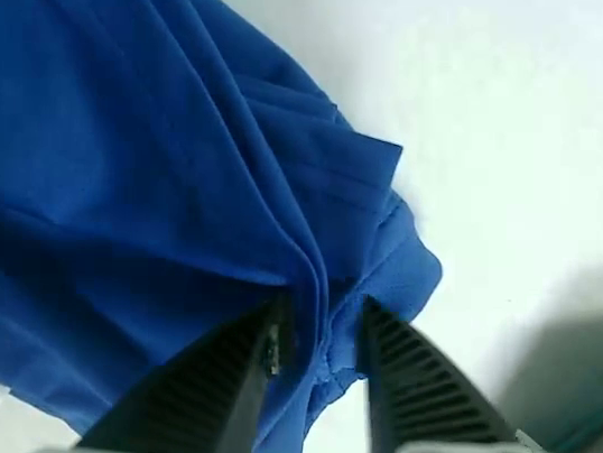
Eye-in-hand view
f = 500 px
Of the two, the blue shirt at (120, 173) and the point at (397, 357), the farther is the blue shirt at (120, 173).
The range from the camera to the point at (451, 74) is 15 cm.
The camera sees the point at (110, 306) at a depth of 15 cm.
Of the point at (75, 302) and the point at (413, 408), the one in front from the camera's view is the point at (413, 408).
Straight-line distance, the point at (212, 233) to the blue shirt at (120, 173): 3 cm.
